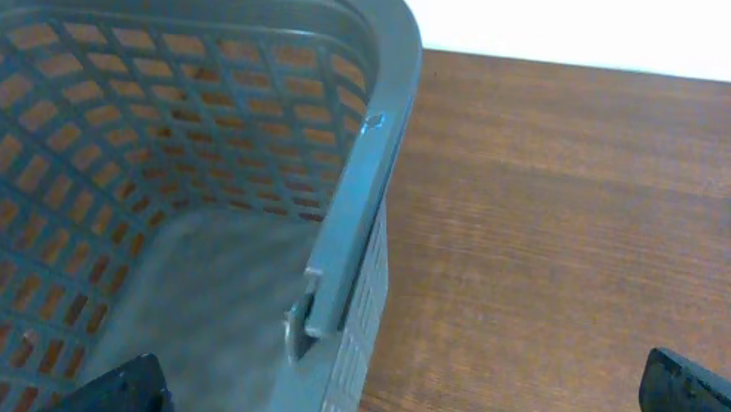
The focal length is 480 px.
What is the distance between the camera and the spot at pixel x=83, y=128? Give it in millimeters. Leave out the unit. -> 362
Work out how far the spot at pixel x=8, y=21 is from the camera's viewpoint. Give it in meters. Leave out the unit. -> 0.298
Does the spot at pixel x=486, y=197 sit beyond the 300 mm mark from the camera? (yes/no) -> Yes
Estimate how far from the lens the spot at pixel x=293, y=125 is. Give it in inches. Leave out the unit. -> 12.5
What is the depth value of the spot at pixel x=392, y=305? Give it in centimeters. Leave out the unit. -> 43.9
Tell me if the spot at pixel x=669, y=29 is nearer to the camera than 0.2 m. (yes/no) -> No
